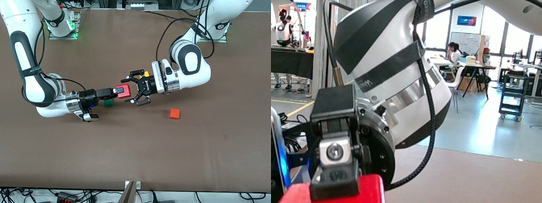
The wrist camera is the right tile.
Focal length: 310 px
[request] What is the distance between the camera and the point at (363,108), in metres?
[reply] around 0.306 metres
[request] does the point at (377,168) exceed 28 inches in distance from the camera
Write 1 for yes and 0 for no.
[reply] 0
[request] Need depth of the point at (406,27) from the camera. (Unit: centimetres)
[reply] around 41.0 centimetres
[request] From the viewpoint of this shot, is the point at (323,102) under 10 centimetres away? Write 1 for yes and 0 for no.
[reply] 0
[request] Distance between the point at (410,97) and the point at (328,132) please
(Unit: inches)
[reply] around 8.3 inches
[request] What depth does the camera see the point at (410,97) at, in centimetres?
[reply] around 40.7 centimetres
